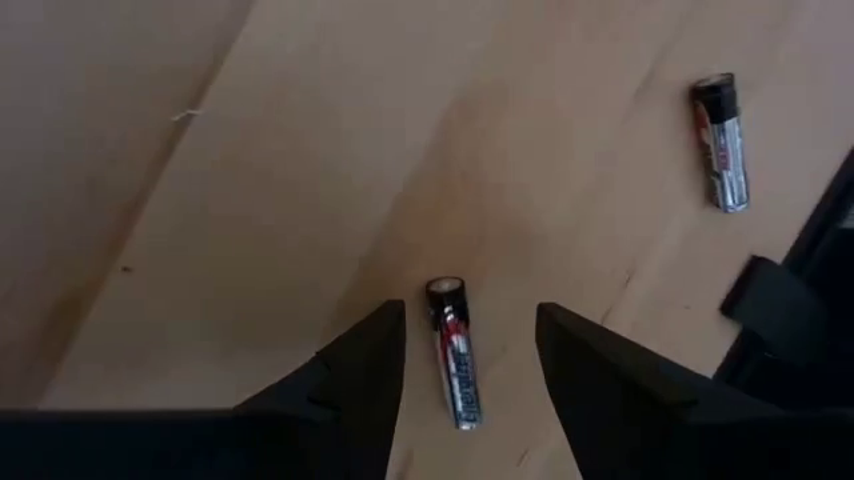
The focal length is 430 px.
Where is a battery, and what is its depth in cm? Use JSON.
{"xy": [713, 91], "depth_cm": 12.4}
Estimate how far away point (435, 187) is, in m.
0.108
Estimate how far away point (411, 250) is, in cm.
11.0
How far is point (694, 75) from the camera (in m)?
0.128
